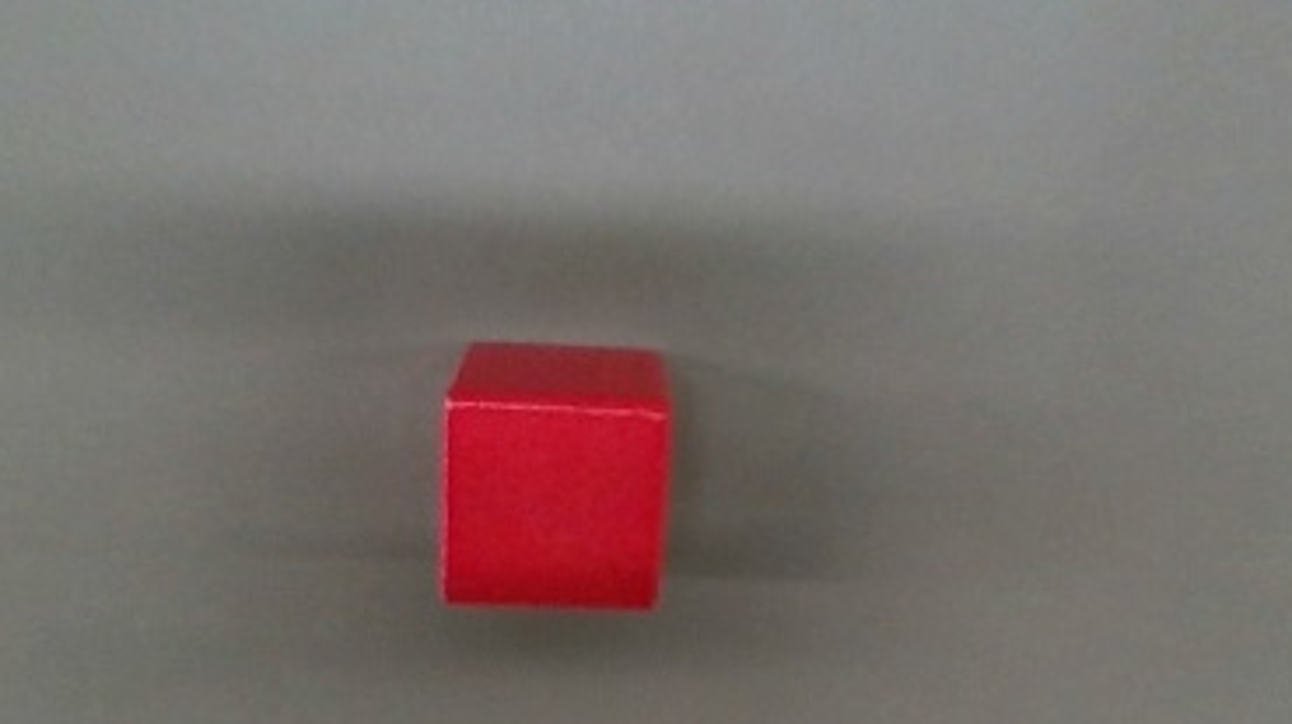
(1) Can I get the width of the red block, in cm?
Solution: 5 cm
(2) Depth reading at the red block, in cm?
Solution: 29 cm
